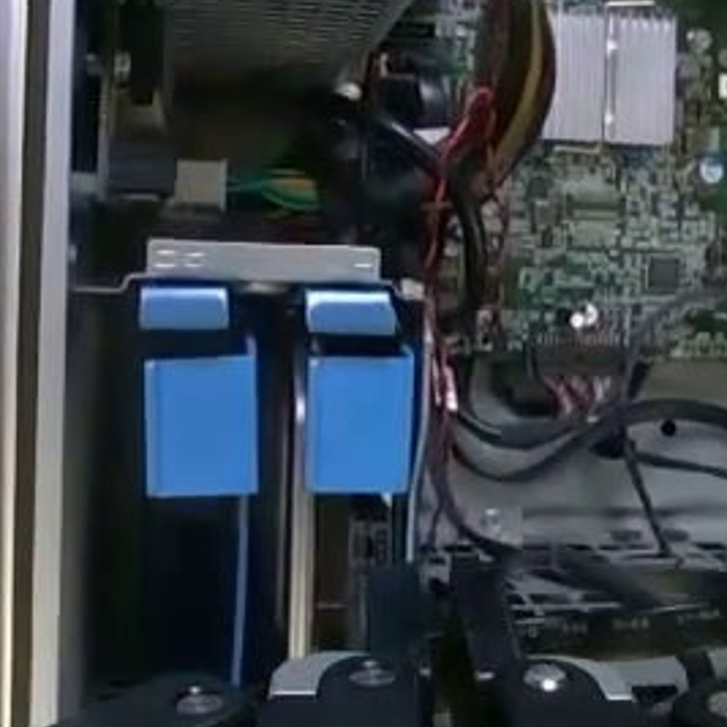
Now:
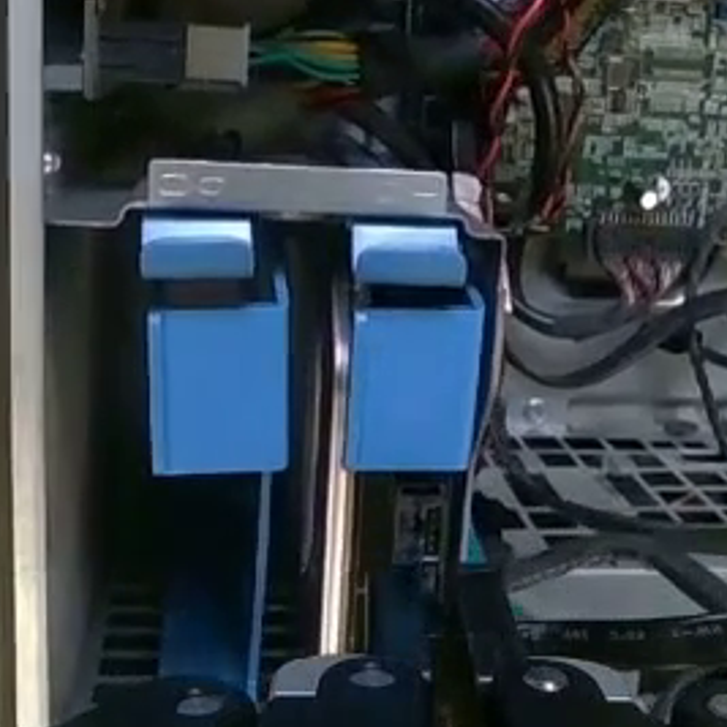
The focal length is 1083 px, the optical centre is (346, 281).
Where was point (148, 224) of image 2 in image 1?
[145, 291]
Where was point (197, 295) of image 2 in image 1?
[184, 346]
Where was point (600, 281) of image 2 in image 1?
[543, 402]
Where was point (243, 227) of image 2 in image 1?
[220, 292]
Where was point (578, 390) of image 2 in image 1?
[528, 493]
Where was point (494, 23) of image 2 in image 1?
[428, 159]
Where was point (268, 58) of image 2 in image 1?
[242, 187]
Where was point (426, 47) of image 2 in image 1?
[374, 183]
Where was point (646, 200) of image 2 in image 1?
[576, 321]
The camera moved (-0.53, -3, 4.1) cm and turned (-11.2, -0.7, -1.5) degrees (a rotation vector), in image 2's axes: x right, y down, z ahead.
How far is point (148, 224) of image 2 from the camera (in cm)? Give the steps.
Same point in image 1: (145, 291)
Lens distortion: small
Corrected for the turn = (145, 291) rotated by (11.2, 0.7, 1.5) degrees = (158, 72)
Parallax in y = 72 - 224 = -152 px
Pixels from centre = 72 - 281 = -209 px
Depth = (focal length * move down - pixels from centre * move ahead) / parallax = (1083 * (-3) - (-209) * 4.1) / (-152) = (-3249 - (-856.9)) / (-152) = -2392.1 / (-152) = 15.7 cm
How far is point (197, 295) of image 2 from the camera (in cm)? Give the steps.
Same point in image 1: (184, 346)
Lens distortion: small
Corrected for the turn = (184, 346) rotated by (11.2, 0.7, 1.5) degrees = (197, 129)
Parallax in y = 129 - 295 = -166 px
Pixels from centre = 129 - 281 = -152 px
Depth = (focal length * move down - pixels from centre * move ahead) / parallax = (1083 * (-3) - (-152) * 4.1) / (-166) = (-3249 - (-623.2)) / (-166) = -2625.8 / (-166) = 15.8 cm
